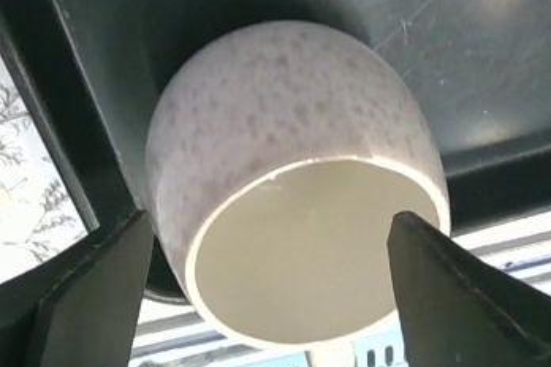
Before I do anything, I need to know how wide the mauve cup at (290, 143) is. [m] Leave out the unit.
0.087
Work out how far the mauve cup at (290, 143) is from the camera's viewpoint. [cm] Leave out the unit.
15.9
